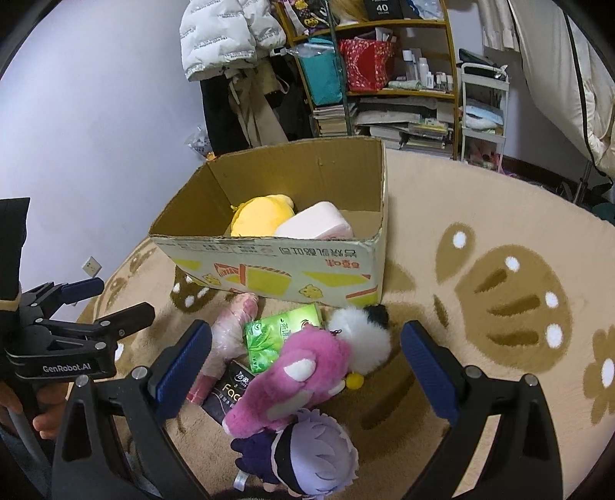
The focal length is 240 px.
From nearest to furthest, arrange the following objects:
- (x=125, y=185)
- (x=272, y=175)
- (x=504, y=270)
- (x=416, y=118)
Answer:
(x=504, y=270), (x=272, y=175), (x=416, y=118), (x=125, y=185)

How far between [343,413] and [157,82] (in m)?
1.472

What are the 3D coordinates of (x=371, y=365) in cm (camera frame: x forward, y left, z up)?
(17.4, -5.3, -8.9)

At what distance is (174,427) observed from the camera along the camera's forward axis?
0.186m

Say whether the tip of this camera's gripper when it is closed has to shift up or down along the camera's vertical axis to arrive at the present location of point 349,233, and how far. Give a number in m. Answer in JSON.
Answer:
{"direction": "up", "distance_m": 0.058}

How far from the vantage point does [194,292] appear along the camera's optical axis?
12.26 inches

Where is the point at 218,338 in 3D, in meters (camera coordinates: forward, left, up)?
(0.214, 0.087, -0.082)

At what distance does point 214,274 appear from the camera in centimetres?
25.5

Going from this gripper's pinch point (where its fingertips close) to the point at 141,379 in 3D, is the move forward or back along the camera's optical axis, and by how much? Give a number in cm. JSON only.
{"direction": "back", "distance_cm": 7.0}

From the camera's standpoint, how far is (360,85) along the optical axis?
2.646 ft

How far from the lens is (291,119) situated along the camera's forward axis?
1099mm

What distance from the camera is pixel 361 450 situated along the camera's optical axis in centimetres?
14.6

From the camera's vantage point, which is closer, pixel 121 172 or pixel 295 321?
pixel 295 321

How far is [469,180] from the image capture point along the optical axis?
311 millimetres

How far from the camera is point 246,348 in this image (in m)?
0.221

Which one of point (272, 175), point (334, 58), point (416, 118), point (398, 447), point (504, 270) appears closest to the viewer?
point (398, 447)

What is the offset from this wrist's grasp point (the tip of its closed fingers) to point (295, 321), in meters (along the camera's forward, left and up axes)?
(0.081, 0.011, -0.024)

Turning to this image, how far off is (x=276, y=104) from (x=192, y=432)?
50.73 inches

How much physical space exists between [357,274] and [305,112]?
1165 millimetres

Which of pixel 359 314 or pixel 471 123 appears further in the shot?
pixel 471 123

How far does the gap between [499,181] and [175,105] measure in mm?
1408

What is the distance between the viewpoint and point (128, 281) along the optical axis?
1.204 feet

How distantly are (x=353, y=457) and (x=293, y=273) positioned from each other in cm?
15.5

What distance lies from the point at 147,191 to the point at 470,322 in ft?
4.501

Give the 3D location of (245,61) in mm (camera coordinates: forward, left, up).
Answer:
(755, 264, 844)

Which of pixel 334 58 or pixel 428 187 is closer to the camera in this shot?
pixel 428 187

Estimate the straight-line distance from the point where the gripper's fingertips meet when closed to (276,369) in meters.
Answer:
0.046
